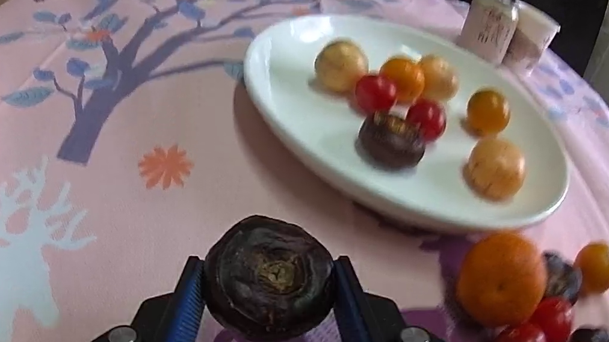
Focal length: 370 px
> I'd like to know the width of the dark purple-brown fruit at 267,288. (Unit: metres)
It's about 0.04 metres across.
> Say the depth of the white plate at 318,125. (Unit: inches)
It's 9 inches away.
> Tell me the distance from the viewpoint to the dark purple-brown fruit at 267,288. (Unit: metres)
About 0.10 metres.
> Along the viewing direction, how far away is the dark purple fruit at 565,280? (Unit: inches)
About 6 inches.
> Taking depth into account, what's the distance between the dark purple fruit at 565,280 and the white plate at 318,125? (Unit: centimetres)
Roughly 19 centimetres in a straight line.
